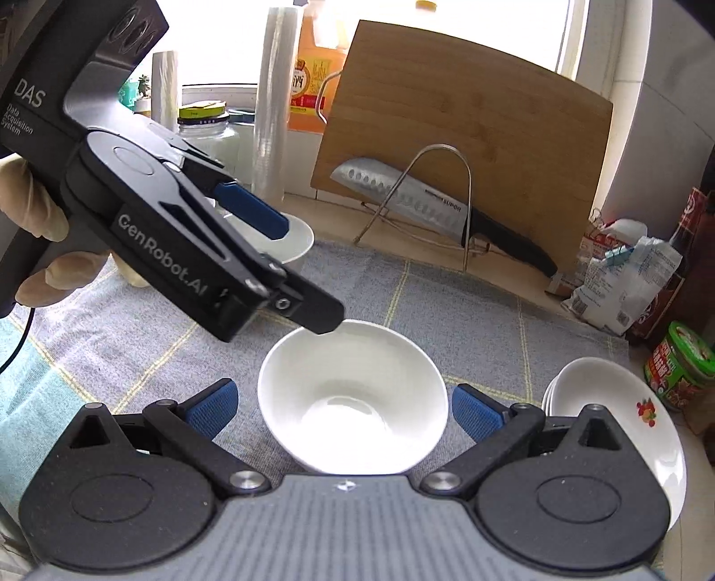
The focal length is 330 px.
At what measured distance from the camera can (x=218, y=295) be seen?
9.4cm

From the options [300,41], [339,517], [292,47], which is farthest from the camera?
[300,41]

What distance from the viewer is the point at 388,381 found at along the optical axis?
0.201 meters

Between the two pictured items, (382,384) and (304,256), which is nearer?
(382,384)

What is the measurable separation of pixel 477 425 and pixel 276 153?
16.69 inches

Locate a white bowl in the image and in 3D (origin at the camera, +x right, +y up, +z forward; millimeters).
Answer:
(352, 397), at (4, -58, 208)

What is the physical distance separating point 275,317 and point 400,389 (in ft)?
0.474

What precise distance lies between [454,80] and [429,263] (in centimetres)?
23.8

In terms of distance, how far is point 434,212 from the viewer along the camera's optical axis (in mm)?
371

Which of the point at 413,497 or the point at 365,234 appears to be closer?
the point at 413,497

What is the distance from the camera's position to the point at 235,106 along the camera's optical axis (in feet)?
1.853

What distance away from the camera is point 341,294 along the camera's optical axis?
0.330 meters

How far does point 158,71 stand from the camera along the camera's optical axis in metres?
0.369

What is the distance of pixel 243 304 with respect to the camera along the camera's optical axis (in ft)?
0.312

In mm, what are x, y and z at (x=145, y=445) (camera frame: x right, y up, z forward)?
(-57, -39, 77)

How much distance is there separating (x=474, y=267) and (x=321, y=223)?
0.717 ft

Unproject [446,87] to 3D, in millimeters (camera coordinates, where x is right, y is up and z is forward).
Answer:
(122, 265, 324)

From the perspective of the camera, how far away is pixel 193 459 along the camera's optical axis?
62mm
